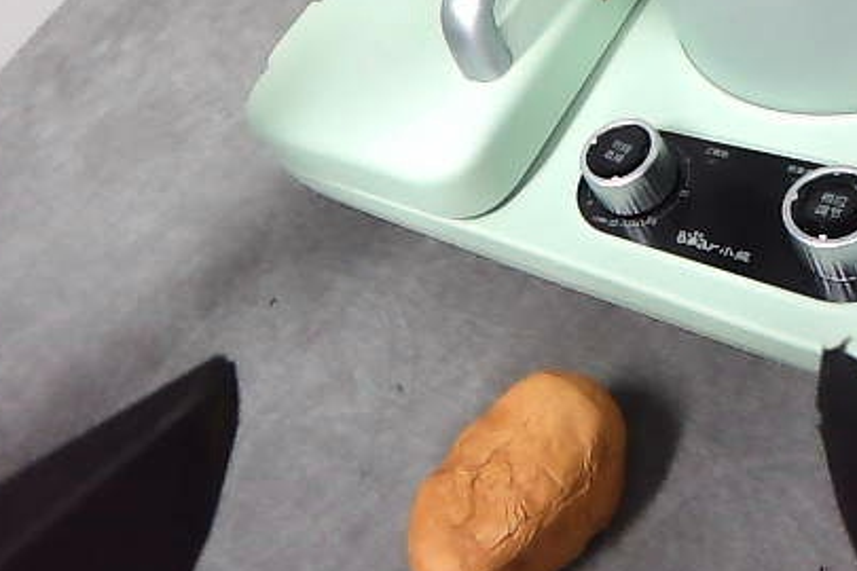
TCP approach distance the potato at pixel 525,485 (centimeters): 16.4
